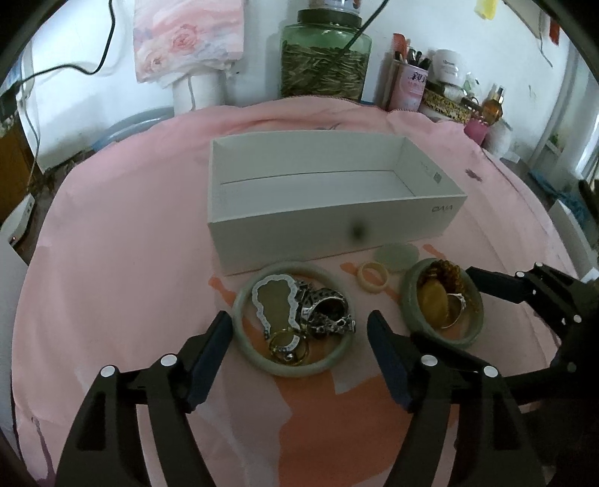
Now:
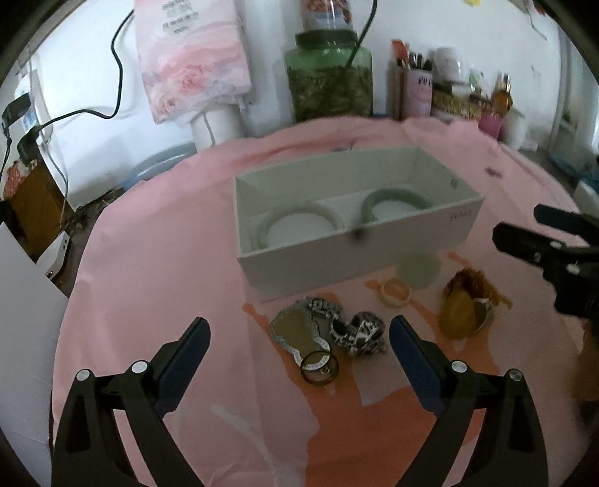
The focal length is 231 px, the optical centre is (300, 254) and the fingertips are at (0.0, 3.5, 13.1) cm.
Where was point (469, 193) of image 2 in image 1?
[453, 189]
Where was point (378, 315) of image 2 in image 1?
[352, 300]
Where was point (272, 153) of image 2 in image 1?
[254, 123]
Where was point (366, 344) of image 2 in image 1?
[340, 328]
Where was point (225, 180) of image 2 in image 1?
[202, 145]
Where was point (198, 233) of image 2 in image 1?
[167, 198]
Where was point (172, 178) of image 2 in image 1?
[146, 140]
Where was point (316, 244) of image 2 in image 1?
[291, 216]
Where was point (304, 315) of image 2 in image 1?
[275, 292]
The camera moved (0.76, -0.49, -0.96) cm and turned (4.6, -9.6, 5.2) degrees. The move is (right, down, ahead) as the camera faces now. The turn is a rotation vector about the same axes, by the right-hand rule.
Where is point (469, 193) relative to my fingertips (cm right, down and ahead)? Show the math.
In image 1: (453, 189)
Lens distortion: too large to triangulate
Depth by eye ≈ 14.6 cm
Right of the camera ≈ 13.8 cm
Down from the camera ≈ -5.0 cm
From the fingertips = (right, down, depth) - fingertips = (13.8, -5.0, 14.6) - (0.0, 3.5, 13.1) = (13.8, -8.5, 1.5) cm
Between the fingers? no
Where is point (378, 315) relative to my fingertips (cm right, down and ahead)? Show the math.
In image 1: (352, 300)
Lens distortion: too large to triangulate
Depth by eye ≈ 13.6 cm
Right of the camera ≈ 4.9 cm
Down from the camera ≈ 3.9 cm
From the fingertips = (right, down, depth) - fingertips = (4.9, 3.9, 13.6) - (0.0, 3.5, 13.1) = (4.9, 0.4, 0.5) cm
Between the fingers? maybe
